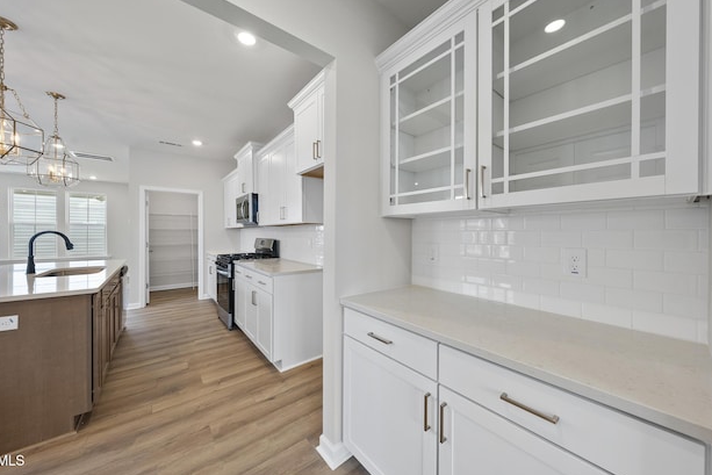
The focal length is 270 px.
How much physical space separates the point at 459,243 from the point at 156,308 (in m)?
4.98

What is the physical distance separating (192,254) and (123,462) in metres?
5.77

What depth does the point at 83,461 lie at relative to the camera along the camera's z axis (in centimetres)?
150

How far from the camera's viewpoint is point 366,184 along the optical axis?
1573mm

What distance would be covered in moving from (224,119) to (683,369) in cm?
413

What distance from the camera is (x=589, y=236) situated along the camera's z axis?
1.13 metres

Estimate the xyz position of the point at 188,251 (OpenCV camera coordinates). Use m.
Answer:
(-4.06, 0.34, 6.54)

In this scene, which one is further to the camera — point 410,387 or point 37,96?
point 37,96

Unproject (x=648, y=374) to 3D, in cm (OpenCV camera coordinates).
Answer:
(76, 36, 69)

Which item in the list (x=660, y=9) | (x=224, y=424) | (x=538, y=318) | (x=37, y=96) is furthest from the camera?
(x=37, y=96)

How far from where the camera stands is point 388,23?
172 centimetres

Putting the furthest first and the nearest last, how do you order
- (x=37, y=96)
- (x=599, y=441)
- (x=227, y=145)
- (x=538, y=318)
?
(x=227, y=145) → (x=37, y=96) → (x=538, y=318) → (x=599, y=441)

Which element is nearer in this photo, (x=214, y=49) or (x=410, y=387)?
(x=410, y=387)

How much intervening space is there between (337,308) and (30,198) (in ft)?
28.8

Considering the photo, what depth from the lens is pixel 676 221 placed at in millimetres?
940

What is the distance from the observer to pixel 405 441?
1.13m

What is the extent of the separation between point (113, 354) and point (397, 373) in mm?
3119

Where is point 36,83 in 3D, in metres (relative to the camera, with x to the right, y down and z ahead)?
(-3.03, -1.47, 2.55)

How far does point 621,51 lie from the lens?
0.93m

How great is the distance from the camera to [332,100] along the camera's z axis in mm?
1449

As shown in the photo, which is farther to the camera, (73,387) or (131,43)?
(131,43)

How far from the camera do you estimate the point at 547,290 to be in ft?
4.06

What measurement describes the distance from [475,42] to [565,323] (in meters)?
1.25
